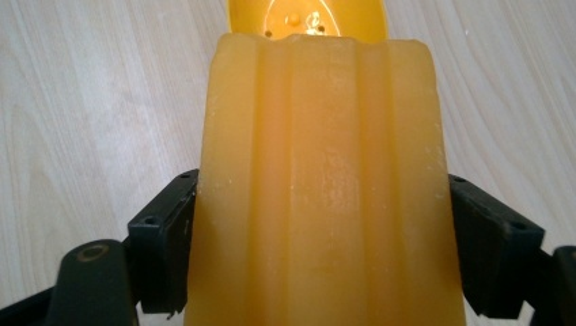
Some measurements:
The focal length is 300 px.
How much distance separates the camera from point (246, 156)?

In camera coordinates, point (246, 156) has a depth of 3.0 inches.

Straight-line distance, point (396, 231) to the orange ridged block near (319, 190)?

Point (396, 231) and the orange ridged block near (319, 190) sit about 0.8 inches from each other.

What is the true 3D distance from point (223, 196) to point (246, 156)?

The actual distance between point (223, 196) and point (246, 156) is close to 0.5 inches.

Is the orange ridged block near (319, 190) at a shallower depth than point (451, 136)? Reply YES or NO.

YES

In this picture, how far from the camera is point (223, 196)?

The distance from the camera to point (223, 196) is 2.9 inches.

